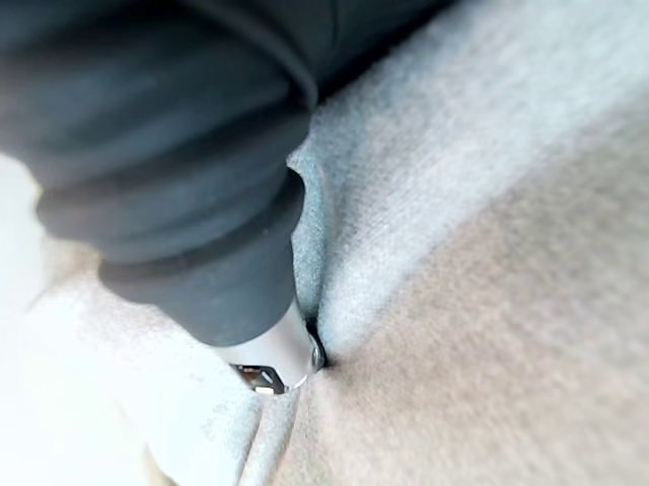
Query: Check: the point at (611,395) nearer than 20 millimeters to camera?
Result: no
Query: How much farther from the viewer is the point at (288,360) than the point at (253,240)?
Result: Something like 26 millimeters.
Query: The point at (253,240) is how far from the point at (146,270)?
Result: I get 24 millimeters.
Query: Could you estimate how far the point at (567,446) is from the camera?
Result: That's 66 millimeters.
